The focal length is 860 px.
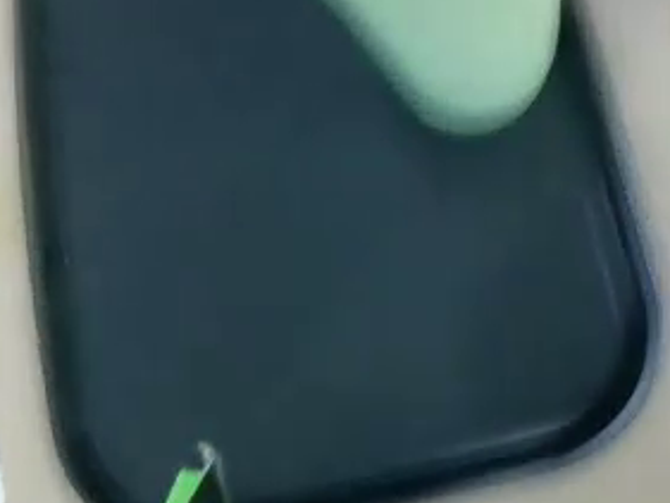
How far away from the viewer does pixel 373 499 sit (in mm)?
331

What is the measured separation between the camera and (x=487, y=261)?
336 mm

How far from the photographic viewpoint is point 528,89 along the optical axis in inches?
12.97

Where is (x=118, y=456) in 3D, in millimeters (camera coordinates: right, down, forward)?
(-97, 89, 367)

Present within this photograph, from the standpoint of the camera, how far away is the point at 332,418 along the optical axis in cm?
34.4

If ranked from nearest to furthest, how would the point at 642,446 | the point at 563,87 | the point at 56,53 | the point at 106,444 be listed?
the point at 642,446 < the point at 563,87 < the point at 106,444 < the point at 56,53

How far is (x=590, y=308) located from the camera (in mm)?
320

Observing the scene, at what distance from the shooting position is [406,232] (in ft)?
1.14

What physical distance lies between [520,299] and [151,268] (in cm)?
16.2

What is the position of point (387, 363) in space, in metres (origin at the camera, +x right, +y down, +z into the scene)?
(0.020, 0.044, 0.341)

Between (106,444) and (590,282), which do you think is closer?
(590,282)

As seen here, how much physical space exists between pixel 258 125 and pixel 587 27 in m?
0.15

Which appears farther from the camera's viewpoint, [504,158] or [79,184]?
[79,184]

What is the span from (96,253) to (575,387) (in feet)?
0.72

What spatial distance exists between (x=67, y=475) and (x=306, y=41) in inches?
8.52

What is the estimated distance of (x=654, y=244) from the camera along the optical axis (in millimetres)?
321

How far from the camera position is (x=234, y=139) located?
1.238ft

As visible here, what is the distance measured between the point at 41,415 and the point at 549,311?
23.3cm

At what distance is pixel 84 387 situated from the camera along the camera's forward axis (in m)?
0.38

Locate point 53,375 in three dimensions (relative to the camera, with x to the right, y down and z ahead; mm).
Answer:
(-127, 55, 372)

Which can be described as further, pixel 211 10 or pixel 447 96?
pixel 211 10

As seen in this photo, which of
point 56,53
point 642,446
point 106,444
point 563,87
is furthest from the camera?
point 56,53

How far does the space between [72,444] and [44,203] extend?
112mm
